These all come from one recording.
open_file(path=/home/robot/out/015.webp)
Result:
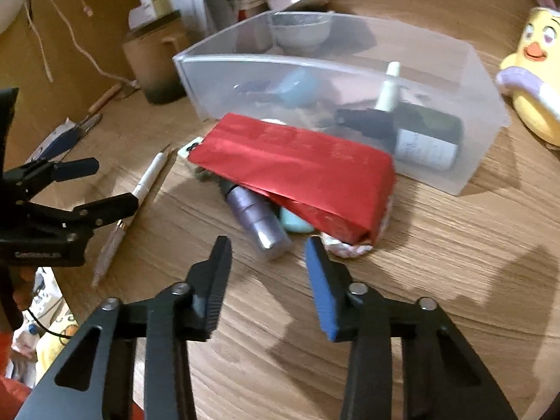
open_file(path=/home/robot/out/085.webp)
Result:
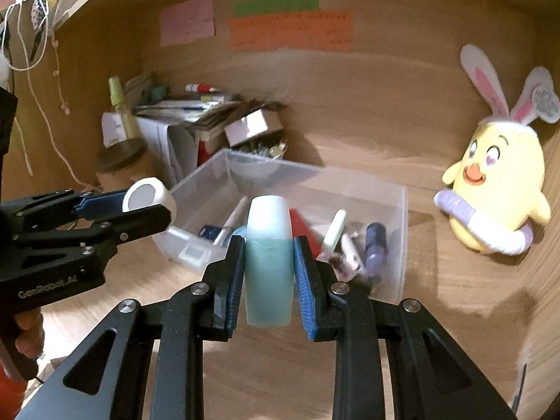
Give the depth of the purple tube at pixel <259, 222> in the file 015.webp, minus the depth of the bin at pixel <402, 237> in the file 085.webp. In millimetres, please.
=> -57 mm
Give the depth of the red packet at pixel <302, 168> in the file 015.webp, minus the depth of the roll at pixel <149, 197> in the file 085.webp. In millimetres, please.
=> -32 mm
